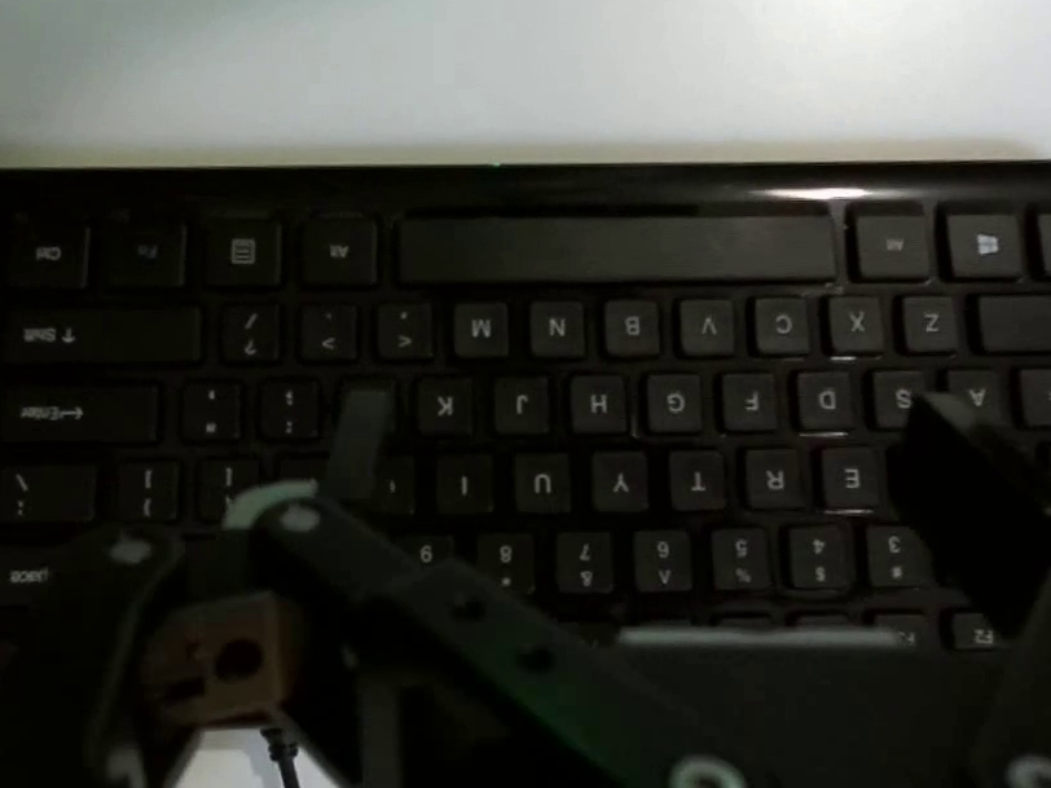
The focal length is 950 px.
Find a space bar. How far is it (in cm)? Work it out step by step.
Pixel: (739, 246)
Opposite edges: (399, 251), (834, 248)
Apparent size = sqrt((834 - 399)^2 + (251 - 248)^2) = 435 px
True size: about 11.1 cm
Depth = focal length * true size / apparent size = 950 * 11.1 / 435 = 24.2 cm
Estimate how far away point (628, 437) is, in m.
0.234
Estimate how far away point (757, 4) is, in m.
0.266
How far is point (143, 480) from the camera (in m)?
0.229
